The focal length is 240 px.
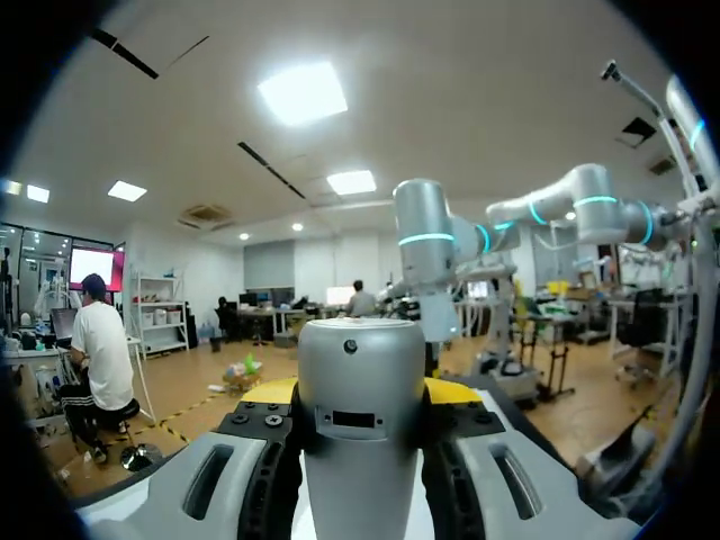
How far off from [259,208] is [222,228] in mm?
1275

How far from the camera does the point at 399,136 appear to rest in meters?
2.20

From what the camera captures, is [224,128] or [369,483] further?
[224,128]

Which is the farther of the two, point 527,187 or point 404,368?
point 527,187

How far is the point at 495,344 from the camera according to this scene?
1.95m

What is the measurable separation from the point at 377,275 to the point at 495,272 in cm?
339.1

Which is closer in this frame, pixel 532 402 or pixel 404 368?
pixel 404 368

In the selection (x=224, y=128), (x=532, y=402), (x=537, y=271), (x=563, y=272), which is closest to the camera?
(x=532, y=402)

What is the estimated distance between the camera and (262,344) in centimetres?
458.9

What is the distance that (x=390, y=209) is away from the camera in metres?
4.26

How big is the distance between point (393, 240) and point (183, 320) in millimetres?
4766

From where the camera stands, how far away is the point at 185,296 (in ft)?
13.04

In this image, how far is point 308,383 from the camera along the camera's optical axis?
3.02 inches

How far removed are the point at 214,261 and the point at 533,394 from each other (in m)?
6.23

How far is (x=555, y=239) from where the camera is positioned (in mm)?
3568

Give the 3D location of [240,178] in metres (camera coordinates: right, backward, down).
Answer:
(-1.682, -2.670, -1.341)

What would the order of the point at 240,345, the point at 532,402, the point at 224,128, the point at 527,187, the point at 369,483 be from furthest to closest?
the point at 240,345 → the point at 527,187 → the point at 224,128 → the point at 532,402 → the point at 369,483

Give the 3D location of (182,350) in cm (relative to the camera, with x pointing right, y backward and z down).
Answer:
(-361.5, -352.6, 142.2)

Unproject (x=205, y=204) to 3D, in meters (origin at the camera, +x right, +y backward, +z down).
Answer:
(-2.654, -3.153, -1.228)

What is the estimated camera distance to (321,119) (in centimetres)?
186.1

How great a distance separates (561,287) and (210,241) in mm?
7526

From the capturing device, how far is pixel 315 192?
350.5cm

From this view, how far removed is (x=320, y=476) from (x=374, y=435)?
32 mm
